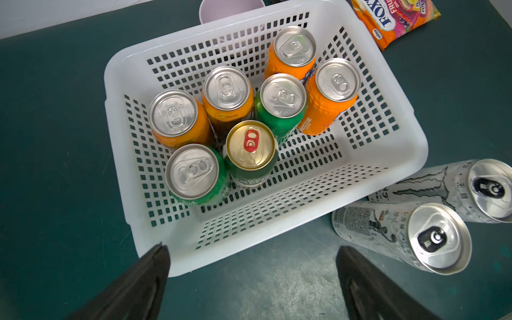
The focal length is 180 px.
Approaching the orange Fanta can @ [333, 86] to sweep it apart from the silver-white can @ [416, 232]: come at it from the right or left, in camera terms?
right
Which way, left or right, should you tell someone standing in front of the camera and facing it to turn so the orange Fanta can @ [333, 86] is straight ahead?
left
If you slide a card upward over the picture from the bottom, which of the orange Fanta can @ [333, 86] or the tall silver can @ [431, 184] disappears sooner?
the tall silver can
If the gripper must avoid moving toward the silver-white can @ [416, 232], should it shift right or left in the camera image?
left
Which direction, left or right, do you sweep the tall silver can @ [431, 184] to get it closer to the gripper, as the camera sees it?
left
